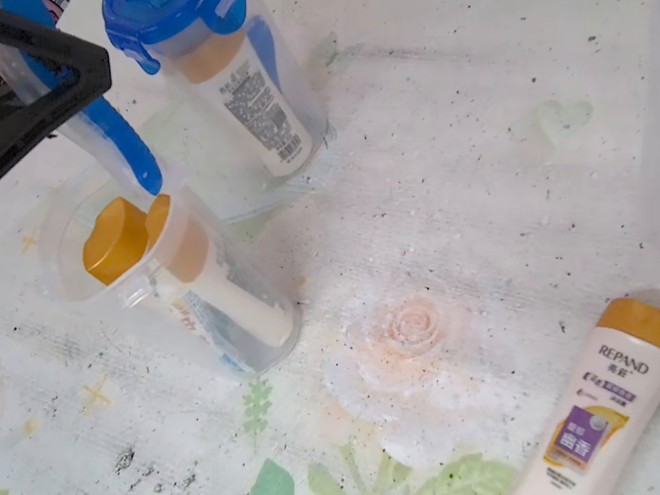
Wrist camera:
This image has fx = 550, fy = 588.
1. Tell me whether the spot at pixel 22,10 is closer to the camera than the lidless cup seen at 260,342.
Yes
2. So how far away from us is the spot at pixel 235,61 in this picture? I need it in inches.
Estimated at 13.4 in.
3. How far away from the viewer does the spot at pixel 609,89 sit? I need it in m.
Its depth is about 0.345 m.
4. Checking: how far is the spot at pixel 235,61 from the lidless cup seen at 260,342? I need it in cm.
About 15.9 cm.
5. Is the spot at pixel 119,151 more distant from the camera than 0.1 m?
Yes
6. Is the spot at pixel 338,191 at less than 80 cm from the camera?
Yes
